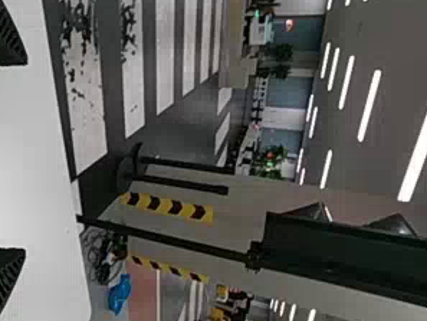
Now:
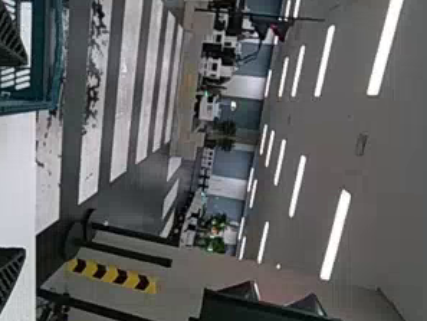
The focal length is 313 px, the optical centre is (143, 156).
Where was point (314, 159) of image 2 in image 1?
[392, 70]
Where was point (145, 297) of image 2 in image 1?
[202, 225]
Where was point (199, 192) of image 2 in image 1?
[252, 125]
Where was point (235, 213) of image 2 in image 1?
[292, 145]
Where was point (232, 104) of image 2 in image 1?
[287, 22]
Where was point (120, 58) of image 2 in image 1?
out of view
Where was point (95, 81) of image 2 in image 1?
[130, 0]
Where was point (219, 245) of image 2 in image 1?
[276, 177]
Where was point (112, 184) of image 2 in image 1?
[160, 117]
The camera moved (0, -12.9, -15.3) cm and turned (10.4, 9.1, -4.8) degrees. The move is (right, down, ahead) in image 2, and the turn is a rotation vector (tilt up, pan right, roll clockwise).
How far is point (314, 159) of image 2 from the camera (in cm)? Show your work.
In image 1: (392, 70)
Lens distortion: small
With the camera's turn undone = (392, 70) rotated by (-10.4, -9.1, 4.8) degrees = (318, 151)
Parallax in y = 151 - 159 = -8 px, too small to triangulate
Estimated depth: about 537.2 cm
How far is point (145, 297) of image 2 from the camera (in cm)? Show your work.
In image 1: (202, 225)
Lens distortion: small
With the camera's turn undone = (202, 225) rotated by (-10.4, -9.1, 4.8) degrees = (145, 289)
Parallax in y = 289 - 297 = -8 px, too small to triangulate
Estimated depth: about 253.5 cm
